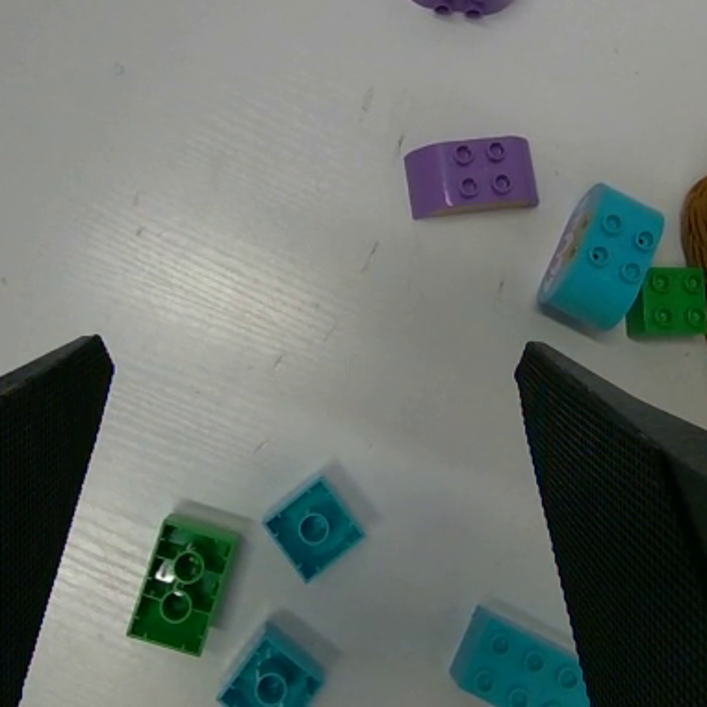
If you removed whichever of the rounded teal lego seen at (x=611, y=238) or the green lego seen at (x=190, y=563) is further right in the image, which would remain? the green lego
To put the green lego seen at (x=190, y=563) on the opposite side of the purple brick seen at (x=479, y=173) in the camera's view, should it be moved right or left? right
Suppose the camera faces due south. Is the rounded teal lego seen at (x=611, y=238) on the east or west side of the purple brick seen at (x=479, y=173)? west
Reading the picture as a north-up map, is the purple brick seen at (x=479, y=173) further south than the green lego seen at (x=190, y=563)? no
